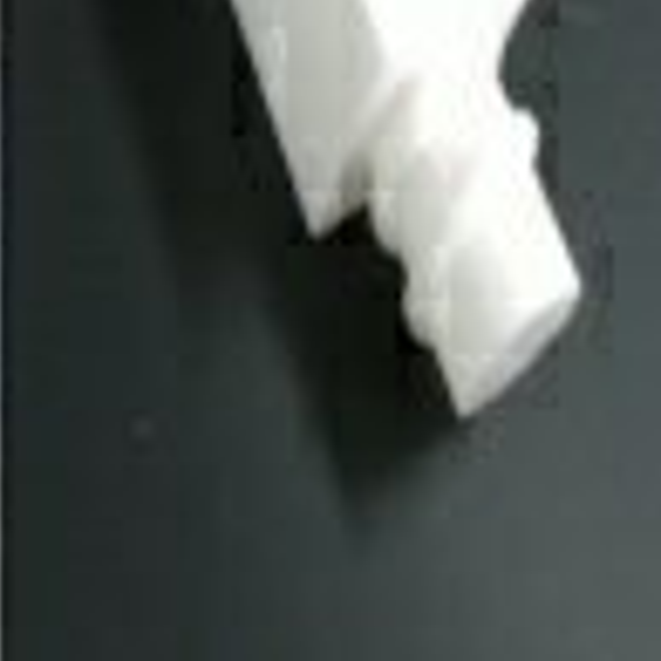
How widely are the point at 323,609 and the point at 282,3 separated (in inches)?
2.06

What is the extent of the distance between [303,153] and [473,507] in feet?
0.13

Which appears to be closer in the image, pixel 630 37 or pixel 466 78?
pixel 466 78

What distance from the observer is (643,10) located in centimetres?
21.4

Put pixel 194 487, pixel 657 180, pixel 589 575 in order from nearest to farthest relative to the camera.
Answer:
pixel 194 487
pixel 589 575
pixel 657 180

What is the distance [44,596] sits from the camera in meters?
0.14

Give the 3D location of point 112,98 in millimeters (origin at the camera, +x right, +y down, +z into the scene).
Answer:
(-34, -20, 166)

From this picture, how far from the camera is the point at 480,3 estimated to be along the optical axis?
0.16 meters

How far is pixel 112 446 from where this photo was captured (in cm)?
15.1

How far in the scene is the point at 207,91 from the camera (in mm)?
173

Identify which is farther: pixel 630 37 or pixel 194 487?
pixel 630 37

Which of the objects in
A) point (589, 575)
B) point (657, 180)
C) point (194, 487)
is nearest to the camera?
point (194, 487)

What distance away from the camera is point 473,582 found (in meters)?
0.17

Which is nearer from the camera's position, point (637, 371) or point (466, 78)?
point (466, 78)

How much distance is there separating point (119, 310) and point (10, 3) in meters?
0.03

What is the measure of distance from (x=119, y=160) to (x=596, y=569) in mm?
82

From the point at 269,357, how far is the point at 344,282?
1.6 centimetres

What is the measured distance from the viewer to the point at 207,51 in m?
0.17

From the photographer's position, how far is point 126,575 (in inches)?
5.80

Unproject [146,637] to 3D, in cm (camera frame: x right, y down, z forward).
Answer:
(-2.5, 2.3, 14.6)

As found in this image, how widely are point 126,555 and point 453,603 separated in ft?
0.16

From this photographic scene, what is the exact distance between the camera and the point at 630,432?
0.19 metres

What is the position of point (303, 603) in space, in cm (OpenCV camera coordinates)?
(-0.4, 2.2, 15.6)
